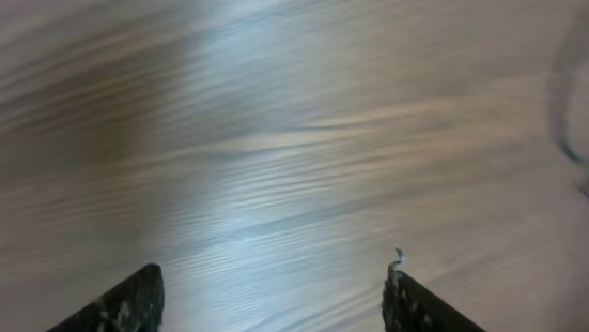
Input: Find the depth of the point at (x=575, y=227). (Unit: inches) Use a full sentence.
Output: The distance between the lens and the point at (x=575, y=227) is 14.9 inches.
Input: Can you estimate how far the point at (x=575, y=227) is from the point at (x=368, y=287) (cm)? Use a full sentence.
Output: Between the point at (x=368, y=287) and the point at (x=575, y=227), the distance is 24.0 centimetres.
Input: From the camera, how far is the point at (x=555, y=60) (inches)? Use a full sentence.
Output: The camera sees the point at (x=555, y=60) at a depth of 11.8 inches.
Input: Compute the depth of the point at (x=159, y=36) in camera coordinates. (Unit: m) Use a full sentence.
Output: Seen from the camera, the point at (x=159, y=36) lies at a depth of 0.211 metres.
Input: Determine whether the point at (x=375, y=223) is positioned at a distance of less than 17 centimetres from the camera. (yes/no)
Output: no
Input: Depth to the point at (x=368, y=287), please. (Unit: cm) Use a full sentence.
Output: Relative to the camera, the point at (x=368, y=287) sits at a depth of 32.5 centimetres.
